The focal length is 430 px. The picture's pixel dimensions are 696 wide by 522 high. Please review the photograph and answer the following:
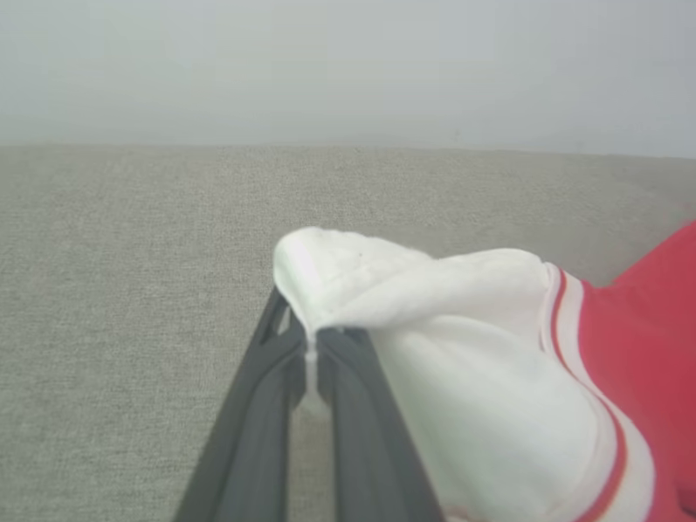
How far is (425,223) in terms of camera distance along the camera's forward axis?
319 mm

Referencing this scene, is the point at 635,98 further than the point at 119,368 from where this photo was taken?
Yes

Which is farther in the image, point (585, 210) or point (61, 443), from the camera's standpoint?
point (585, 210)

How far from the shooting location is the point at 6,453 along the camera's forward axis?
170mm

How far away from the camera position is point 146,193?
1.042 ft

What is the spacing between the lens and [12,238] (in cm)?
26.3

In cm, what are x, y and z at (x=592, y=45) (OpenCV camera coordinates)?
(31.5, -27.7, 54.2)

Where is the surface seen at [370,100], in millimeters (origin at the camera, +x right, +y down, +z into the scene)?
(30, -209, 548)

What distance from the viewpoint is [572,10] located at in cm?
50.8

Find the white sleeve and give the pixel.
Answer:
(432, 332)

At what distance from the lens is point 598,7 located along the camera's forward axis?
51.0cm

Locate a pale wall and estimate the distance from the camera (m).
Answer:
(327, 33), 0.486 m

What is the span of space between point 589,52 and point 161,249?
1.897ft

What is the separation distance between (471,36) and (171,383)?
51.3cm

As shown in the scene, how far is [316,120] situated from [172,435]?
1.494ft

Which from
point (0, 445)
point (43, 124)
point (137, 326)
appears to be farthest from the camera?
point (43, 124)

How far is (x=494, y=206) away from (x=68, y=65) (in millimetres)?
494

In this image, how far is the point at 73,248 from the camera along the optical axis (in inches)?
10.29

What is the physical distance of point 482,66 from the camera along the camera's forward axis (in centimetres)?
54.0
